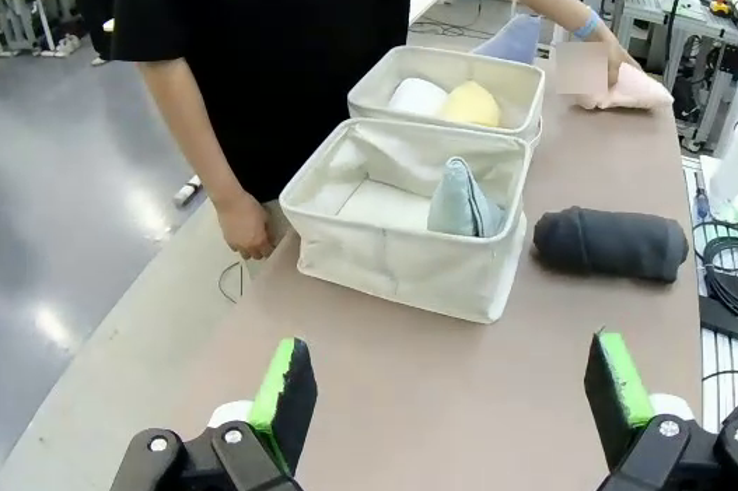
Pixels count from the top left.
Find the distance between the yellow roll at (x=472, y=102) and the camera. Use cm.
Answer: Approx. 86.6 centimetres.
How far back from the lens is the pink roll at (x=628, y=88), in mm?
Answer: Approx. 993 millimetres.
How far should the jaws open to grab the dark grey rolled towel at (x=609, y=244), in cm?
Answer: Approx. 9.0 centimetres.
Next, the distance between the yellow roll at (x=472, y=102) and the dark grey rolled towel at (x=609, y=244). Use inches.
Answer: Approx. 14.4 inches.
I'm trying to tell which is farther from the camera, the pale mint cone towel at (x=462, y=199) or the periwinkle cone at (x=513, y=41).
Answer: The periwinkle cone.
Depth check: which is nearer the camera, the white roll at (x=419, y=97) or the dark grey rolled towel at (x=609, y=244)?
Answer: The dark grey rolled towel.
